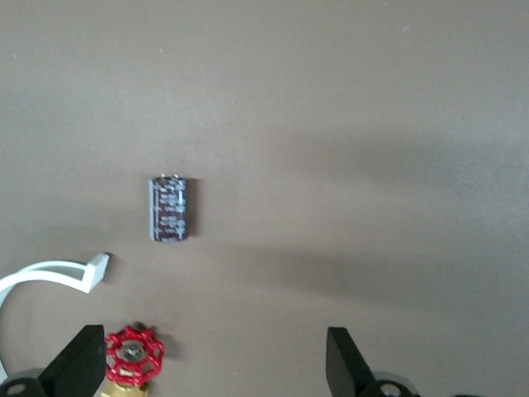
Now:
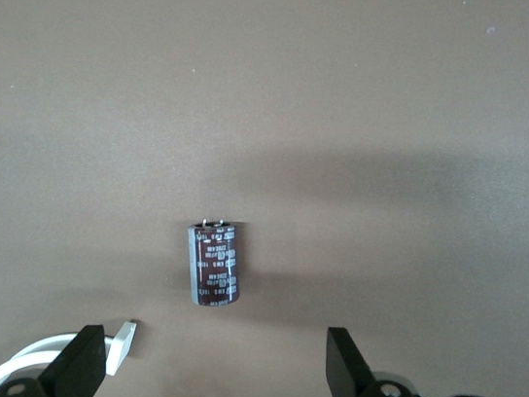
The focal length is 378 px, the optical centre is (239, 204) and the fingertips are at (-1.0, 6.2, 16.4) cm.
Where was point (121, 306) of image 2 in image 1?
[97, 241]
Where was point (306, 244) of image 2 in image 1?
[251, 202]
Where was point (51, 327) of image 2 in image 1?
[40, 255]
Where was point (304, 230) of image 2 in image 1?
[250, 190]
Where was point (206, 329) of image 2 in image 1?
[163, 263]
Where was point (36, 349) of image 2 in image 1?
[27, 271]
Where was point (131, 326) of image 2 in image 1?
[104, 256]
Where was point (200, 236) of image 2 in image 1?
[157, 186]
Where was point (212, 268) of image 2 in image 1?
[165, 212]
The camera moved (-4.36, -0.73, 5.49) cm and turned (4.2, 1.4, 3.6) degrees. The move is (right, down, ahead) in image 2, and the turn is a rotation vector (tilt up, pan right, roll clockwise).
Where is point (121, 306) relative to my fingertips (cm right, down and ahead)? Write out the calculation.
Same point in image 1: (97, 241)
Lens distortion: small
With the camera's turn undone = (97, 241) rotated by (-4.2, -1.4, -3.6) degrees = (88, 279)
Parallax in x = 88 - 121 = -33 px
Pixels from centre = 88 - 239 = -151 px
Depth = (focal length × move right - pixels from centre × move ahead) / parallax = (378 × (-4.36) - (-151) × 5.49) / (-33) = (-1648.08 - (-828.99)) / (-33) = -819.09 / (-33) = 24.8 cm
Right of the camera = (x - centre x) × depth / focal length = (121 - 239) × 24.8 / 378 = -7.7 cm
Down from the camera = (y - centre y) × depth / focal length = (306 - 204) × 24.8 / 378 = 6.7 cm
From the fingertips = (right, down, depth) - fingertips = (-7.7, 6.7, 24.8) - (-1.0, 6.2, 16.4) = (-6.7, 0.5, 8.4) cm
Between the fingers? no
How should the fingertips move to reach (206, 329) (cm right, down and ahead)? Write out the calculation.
Same point in image 1: (163, 263)
Lens distortion: small
With the camera's turn undone = (163, 263) rotated by (-4.2, -1.4, -3.6) degrees = (157, 297)
Parallax in x = 157 - 206 = -49 px
Pixels from centre = 157 - 239 = -82 px
Depth = (focal length × move right - pixels from centre × move ahead) / parallax = (378 × (-4.36) - (-82) × 5.49) / (-49) = (-1648.08 - (-450.18)) / (-49) = -1197.9 / (-49) = 24.4 cm
Right of the camera = (x - centre x) × depth / focal length = (206 - 239) × 24.4 / 378 = -2.1 cm
Down from the camera = (y - centre y) × depth / focal length = (329 - 204) × 24.4 / 378 = 8.1 cm
From the fingertips = (right, down, depth) - fingertips = (-2.1, 8.1, 24.4) - (-1.0, 6.2, 16.4) = (-1.1, 1.9, 8.0) cm
Between the fingers? no
